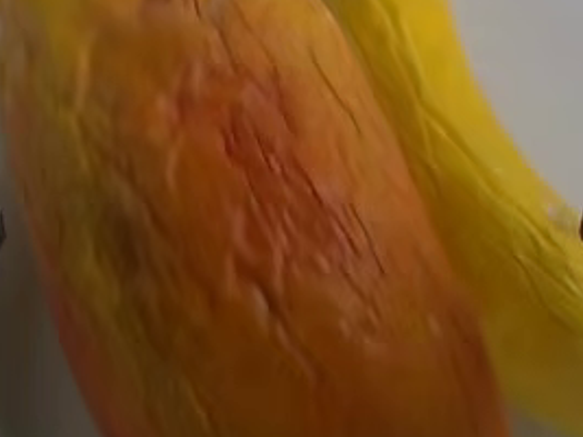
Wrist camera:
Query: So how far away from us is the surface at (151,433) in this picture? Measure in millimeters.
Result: about 90 mm
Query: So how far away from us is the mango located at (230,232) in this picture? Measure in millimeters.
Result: about 89 mm
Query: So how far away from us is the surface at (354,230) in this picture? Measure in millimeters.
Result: about 94 mm
